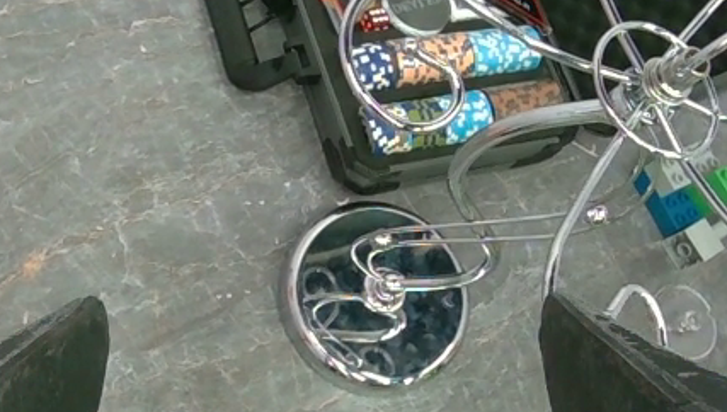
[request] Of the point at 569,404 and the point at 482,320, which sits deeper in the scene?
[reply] point at 482,320
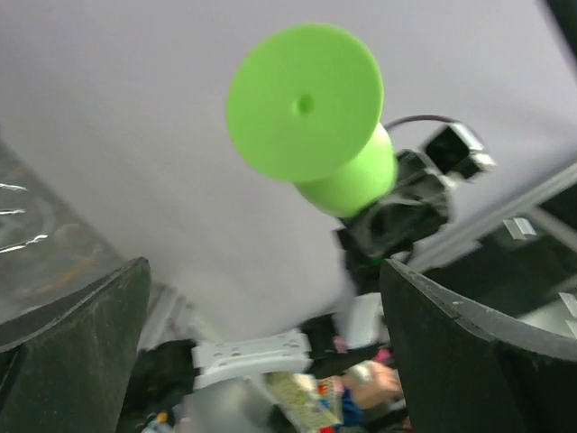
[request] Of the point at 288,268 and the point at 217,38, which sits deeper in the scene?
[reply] point at 288,268
